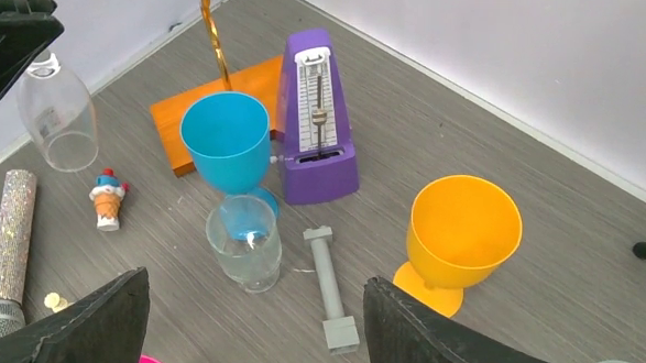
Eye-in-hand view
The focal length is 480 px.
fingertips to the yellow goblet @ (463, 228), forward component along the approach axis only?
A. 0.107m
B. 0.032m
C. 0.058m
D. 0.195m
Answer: D
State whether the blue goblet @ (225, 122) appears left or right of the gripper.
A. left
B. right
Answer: A
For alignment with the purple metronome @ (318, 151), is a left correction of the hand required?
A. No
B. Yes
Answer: A
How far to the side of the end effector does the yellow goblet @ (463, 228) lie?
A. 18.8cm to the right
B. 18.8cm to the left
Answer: A
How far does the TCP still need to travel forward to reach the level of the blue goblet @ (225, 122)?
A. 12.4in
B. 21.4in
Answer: A
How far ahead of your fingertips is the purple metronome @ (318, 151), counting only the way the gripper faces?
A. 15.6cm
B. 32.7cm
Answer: B
